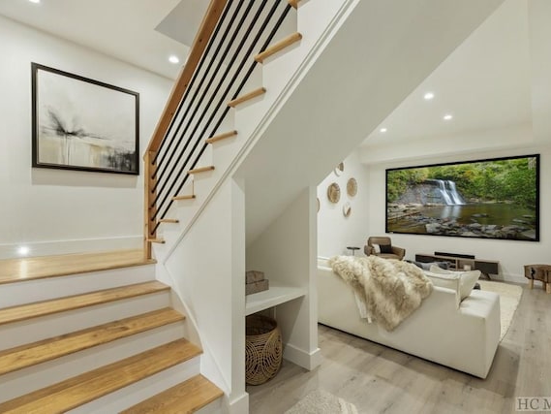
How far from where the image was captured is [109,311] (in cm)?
183

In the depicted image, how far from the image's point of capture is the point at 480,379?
212 centimetres

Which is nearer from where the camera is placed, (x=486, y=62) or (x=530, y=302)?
(x=486, y=62)

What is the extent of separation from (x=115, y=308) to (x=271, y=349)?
3.89 ft

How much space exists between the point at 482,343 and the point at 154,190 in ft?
9.51

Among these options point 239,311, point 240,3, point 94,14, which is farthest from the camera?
point 94,14

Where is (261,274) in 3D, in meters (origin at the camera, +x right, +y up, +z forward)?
(-0.12, -0.57, 2.27)

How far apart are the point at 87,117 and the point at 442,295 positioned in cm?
391

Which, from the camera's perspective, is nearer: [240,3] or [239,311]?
[240,3]

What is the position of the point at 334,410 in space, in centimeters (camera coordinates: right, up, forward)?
(38, -133, 177)

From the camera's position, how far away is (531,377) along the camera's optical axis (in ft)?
7.12

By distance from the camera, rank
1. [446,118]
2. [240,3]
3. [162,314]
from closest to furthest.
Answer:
[240,3], [162,314], [446,118]

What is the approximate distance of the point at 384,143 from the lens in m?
6.36

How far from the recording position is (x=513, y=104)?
405 cm

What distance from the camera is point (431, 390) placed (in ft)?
6.60

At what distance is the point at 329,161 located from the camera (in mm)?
2146

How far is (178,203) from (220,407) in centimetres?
139

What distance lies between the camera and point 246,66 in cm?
298

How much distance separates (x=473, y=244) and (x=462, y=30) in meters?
5.54

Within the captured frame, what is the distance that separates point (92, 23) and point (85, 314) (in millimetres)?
2584

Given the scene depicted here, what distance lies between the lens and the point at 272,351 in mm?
2116

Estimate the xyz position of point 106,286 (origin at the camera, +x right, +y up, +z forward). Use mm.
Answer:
(-1290, -603, 2020)
